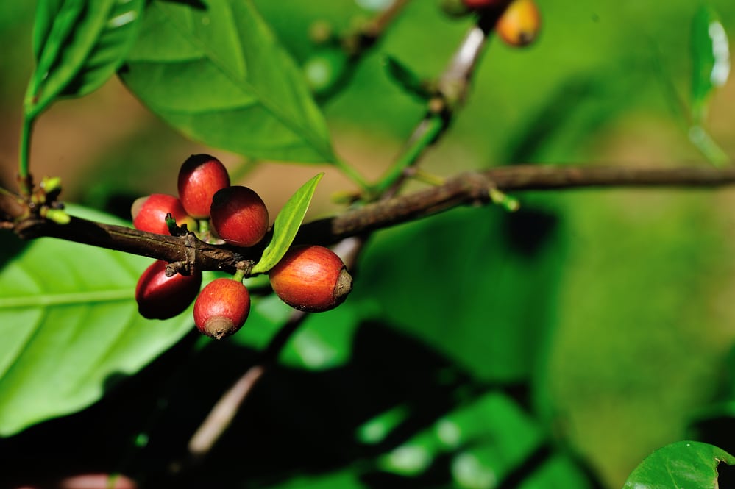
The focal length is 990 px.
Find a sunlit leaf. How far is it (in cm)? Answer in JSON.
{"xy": [287, 225], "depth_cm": 17.3}
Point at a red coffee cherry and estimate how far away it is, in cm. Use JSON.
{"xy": [311, 279], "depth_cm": 17.5}
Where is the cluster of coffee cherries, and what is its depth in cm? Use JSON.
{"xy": [236, 229], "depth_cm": 17.6}
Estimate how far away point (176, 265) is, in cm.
17.2
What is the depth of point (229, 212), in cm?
17.5
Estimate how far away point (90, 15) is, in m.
0.196
